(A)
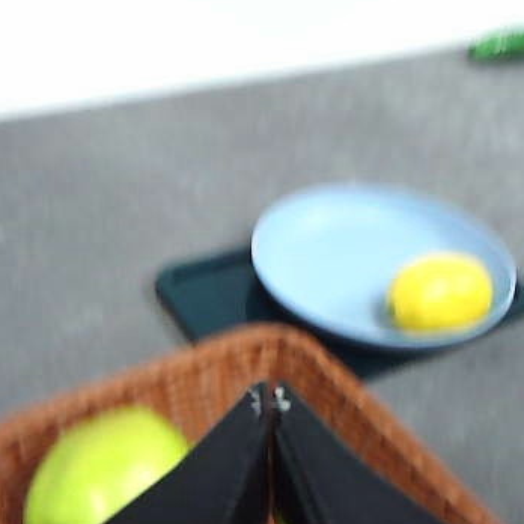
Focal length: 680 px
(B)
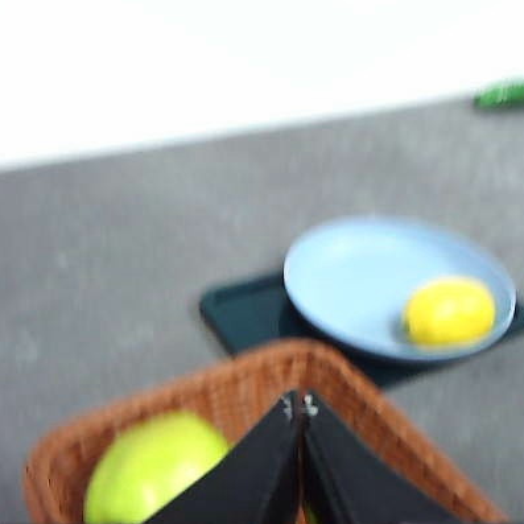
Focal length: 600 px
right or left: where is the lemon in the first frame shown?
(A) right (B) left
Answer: A
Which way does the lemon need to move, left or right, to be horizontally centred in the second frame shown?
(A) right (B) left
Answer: B
